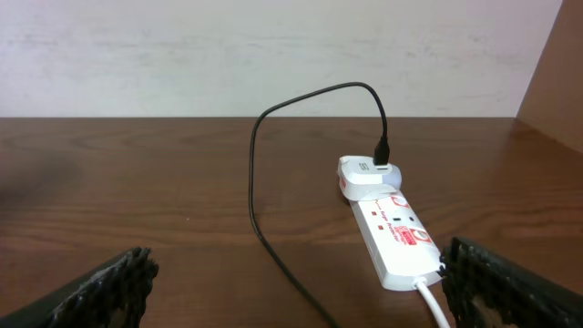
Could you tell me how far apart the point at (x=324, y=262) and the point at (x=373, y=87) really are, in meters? Estimated: 0.417 meters.
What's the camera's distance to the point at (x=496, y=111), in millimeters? The point at (x=496, y=111) sits about 647 millimeters away.
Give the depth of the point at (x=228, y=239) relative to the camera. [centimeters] The camera is 32.3 centimeters from the point at (x=228, y=239).
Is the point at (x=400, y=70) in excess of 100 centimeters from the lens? no
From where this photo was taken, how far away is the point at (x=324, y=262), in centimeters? It's roughly 29.7 centimeters from the lens.
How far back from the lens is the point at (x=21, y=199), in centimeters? Approximately 37.0 centimeters.
